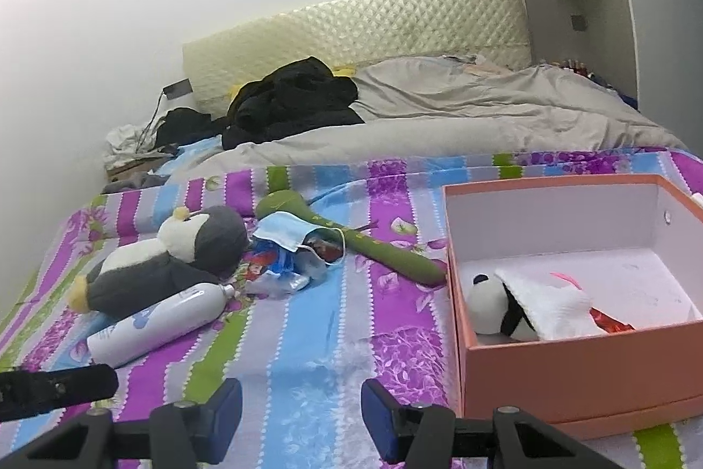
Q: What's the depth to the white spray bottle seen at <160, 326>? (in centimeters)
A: ~53.6 centimeters
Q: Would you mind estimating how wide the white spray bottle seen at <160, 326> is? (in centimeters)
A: ~5.9 centimeters
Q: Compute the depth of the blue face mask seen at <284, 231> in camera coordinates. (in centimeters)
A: ~60.0 centimeters
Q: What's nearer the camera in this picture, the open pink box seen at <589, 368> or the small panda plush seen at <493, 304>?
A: the open pink box
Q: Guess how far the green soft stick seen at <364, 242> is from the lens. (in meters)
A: ~0.592 meters
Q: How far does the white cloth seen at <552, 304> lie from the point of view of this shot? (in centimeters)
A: ~31.2 centimeters
